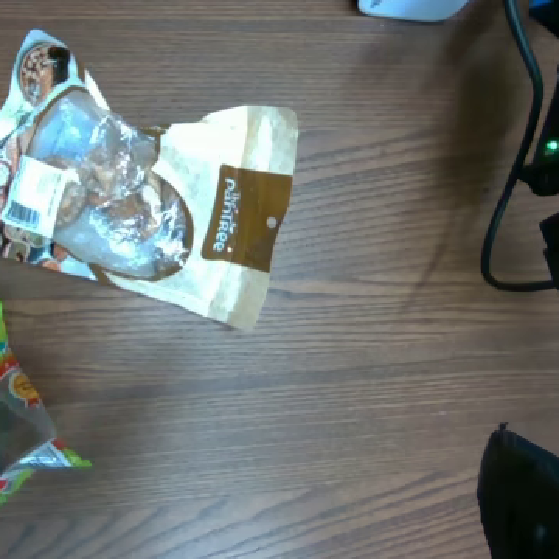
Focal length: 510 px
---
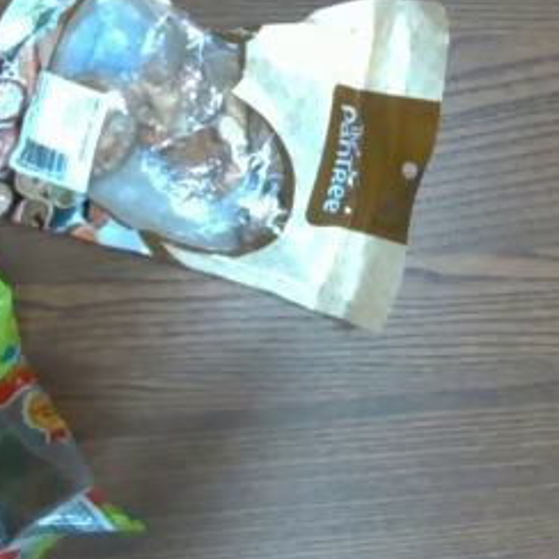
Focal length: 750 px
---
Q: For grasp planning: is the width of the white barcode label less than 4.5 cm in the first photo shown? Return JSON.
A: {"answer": true}
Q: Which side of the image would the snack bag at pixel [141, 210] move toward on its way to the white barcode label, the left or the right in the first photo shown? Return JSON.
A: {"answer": "left"}
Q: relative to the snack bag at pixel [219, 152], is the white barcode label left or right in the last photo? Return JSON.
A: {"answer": "left"}
